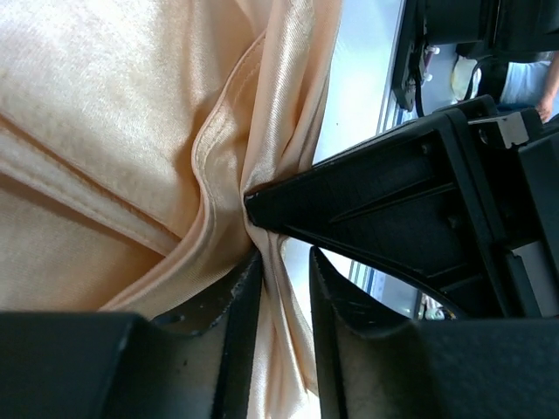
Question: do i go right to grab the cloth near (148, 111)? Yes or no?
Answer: No

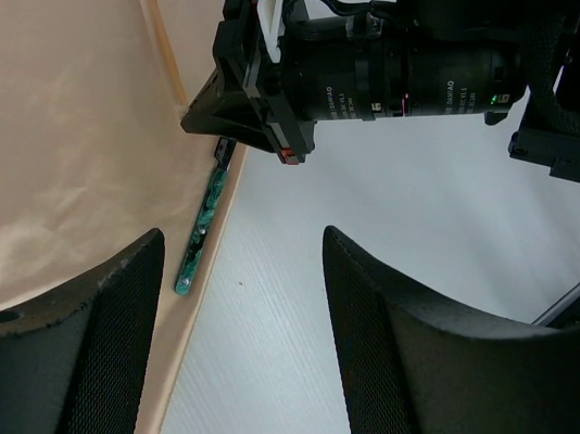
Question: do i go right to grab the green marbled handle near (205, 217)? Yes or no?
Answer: No

